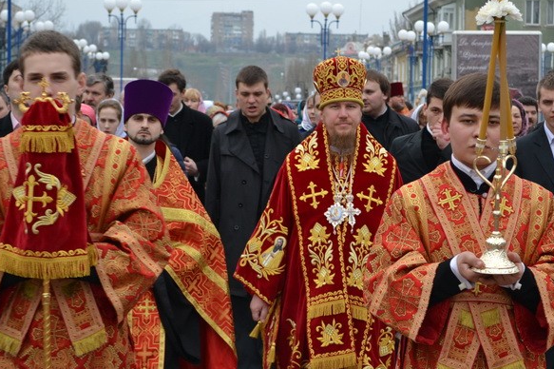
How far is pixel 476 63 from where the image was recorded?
69.5ft

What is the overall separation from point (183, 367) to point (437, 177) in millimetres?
3040

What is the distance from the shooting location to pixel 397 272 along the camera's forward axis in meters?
4.37

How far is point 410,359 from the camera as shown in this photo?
15.0 feet

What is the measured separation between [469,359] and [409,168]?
11.9 feet

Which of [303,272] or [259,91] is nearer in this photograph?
[303,272]

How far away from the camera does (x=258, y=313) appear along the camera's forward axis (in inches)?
273

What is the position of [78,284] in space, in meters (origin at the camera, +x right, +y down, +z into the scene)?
(-0.73, 0.37, 4.55)

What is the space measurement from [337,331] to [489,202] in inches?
99.2

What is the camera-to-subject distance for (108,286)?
14.7ft

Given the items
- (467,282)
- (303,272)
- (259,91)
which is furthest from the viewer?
(259,91)

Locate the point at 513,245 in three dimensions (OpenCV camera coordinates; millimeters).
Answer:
(845, 219, 4438)

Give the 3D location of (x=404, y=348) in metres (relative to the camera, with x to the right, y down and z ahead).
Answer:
(0.49, 0.62, 4.74)

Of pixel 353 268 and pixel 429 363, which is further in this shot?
pixel 353 268

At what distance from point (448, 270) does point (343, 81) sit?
115 inches

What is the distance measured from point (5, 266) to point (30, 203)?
9.2 inches

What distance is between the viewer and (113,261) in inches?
176

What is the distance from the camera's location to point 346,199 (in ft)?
22.8

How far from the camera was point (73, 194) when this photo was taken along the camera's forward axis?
4.38 meters

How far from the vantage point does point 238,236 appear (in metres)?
9.09

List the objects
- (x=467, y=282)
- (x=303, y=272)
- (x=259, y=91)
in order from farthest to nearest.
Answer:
(x=259, y=91)
(x=303, y=272)
(x=467, y=282)

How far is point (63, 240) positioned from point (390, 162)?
3085 mm

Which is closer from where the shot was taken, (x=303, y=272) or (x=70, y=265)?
(x=70, y=265)
